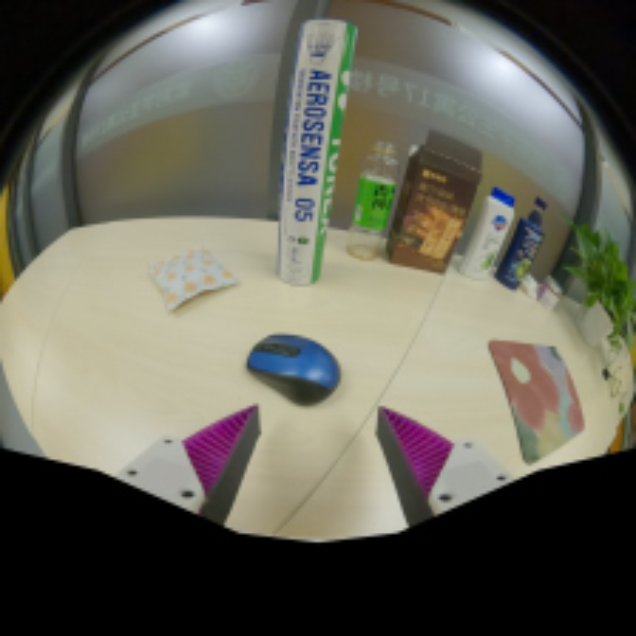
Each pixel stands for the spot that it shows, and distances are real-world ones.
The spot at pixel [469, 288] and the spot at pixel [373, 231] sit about nine inches from each other.
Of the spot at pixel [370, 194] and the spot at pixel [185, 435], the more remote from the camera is the spot at pixel [370, 194].
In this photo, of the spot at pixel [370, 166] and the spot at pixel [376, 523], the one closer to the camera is the spot at pixel [376, 523].
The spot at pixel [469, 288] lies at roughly sixteen inches from the camera.
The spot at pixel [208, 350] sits ten inches from the camera.
